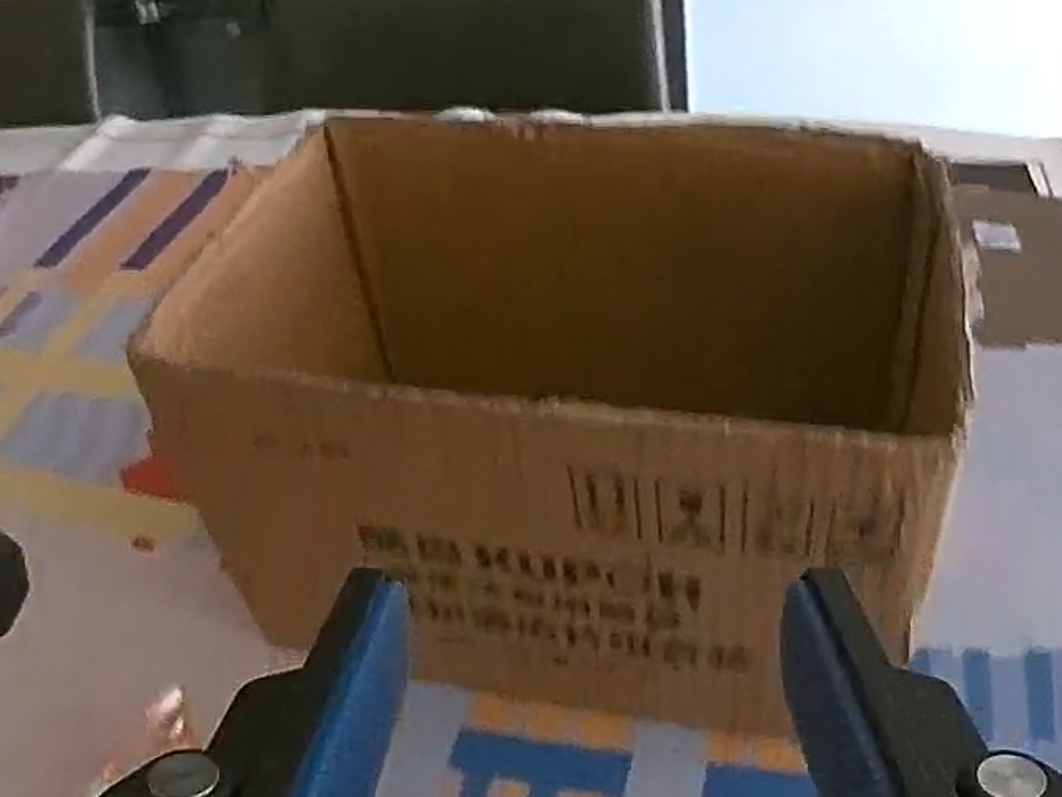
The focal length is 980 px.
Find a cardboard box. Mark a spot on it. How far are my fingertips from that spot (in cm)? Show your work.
Where the fingertips would meet: pixel (603, 597), depth ~ 12.9 cm
Cardboard box: pixel (567, 493), depth ~ 24.0 cm
Ahead = object depth - fingertip depth = 24.0 - 12.9 = 11.1 cm
Right of the fingertips ~ -0.8 cm
Down from the fingertips ~ 0.4 cm
Straight-line distance = sqrt(ahead**2 + right**2 + down**2) = sqrt(11.1**2 + (-0.8)**2 + 0.4**2) = 11.1 cm
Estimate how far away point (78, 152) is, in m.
0.765
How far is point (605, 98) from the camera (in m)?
0.793
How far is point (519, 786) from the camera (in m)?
0.299
